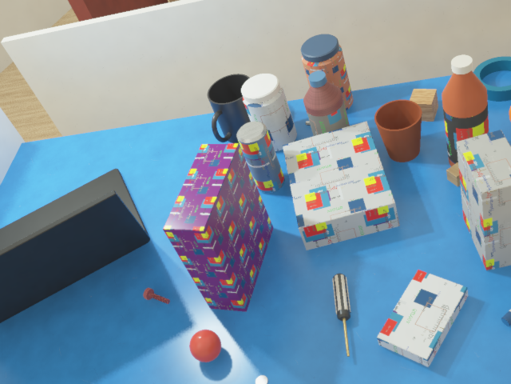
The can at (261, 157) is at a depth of 111.8 centimeters.
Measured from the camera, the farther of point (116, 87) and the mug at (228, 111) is point (116, 87).
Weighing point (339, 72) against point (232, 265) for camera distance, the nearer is point (232, 265).
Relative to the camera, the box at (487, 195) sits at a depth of 83.7 centimeters.
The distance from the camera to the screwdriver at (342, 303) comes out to 95.8 centimeters.
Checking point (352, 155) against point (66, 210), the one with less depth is point (352, 155).
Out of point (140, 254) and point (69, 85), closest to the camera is point (140, 254).
